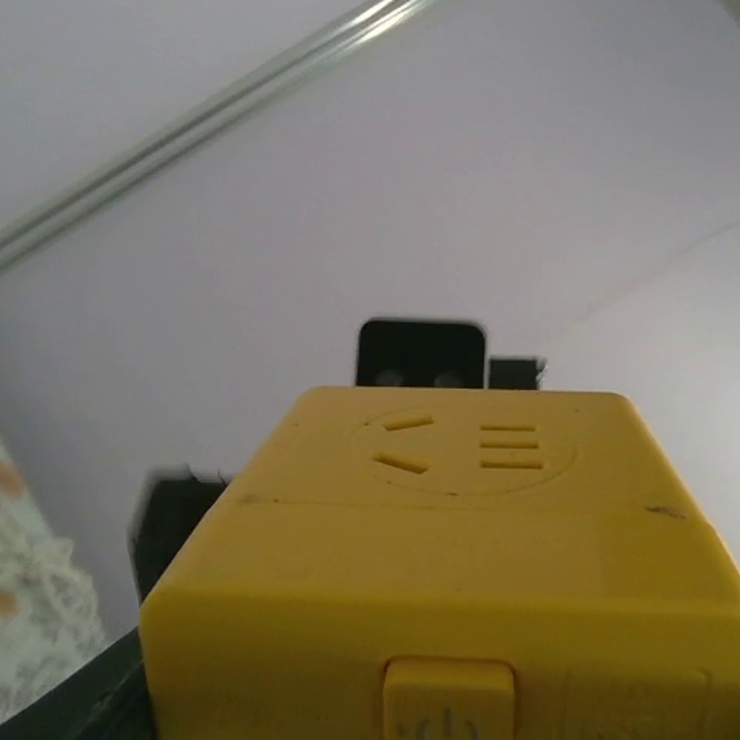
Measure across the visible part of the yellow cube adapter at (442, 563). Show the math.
Physical span ≈ 5.4 cm
Edges: (173, 563), (734, 563)
Span in the image = 734 - 173 = 561 px
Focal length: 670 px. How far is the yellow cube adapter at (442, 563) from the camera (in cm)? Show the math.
Distance = focal length * physical span / span in the image = 670 * 5.4 / 561 = 6.4 cm
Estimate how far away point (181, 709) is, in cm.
6.2
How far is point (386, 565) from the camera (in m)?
0.062
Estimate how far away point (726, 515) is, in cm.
68.7
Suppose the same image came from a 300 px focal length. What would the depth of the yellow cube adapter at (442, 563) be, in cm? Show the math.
Distance = focal length * physical span / span in the image = 300 * 5.4 / 561 = 2.9 cm
